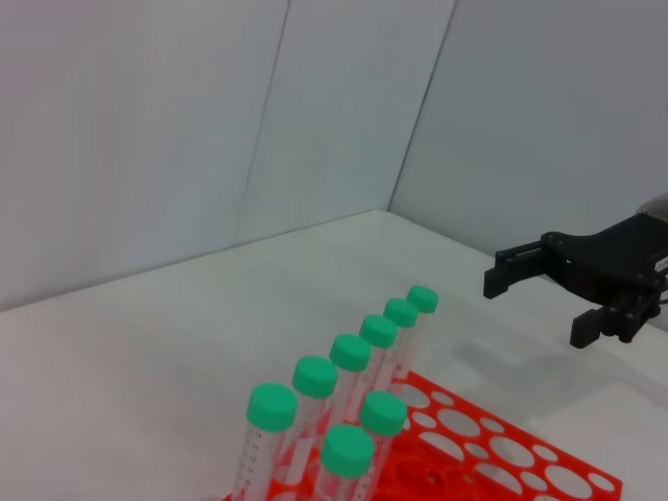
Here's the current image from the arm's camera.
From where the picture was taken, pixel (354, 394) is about 0.351 m away.
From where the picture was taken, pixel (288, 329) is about 0.580 m away.
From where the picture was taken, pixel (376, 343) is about 0.369 m away.
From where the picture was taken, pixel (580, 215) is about 0.894 m away.
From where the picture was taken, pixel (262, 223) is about 0.746 m away.
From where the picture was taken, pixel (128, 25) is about 0.473 m away.
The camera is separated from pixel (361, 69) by 0.782 m.
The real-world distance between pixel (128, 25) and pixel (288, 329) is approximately 0.283 m.
